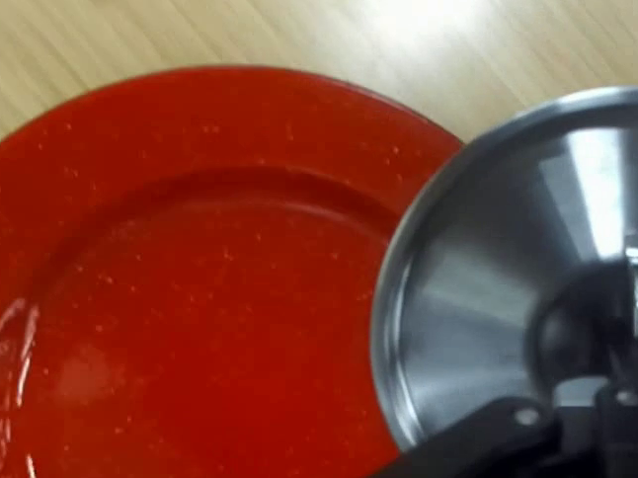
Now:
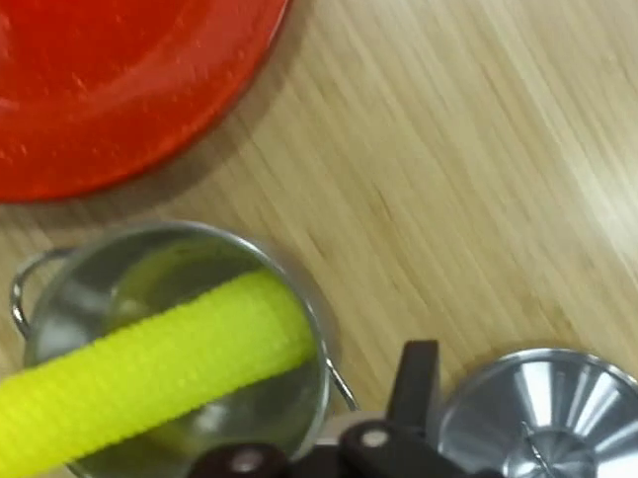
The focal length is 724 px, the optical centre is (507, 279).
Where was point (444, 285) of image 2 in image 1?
out of view
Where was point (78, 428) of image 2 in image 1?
out of view
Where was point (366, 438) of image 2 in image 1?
on the gripper
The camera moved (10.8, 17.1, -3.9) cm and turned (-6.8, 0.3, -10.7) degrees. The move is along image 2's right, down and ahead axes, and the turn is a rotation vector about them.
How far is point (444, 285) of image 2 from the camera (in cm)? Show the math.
In image 1: out of view, so can't triangulate
Depth by eye ~ 33.9 cm
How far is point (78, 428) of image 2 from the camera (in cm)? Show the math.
In image 1: out of view, so can't triangulate
Depth by eye ~ 29.9 cm
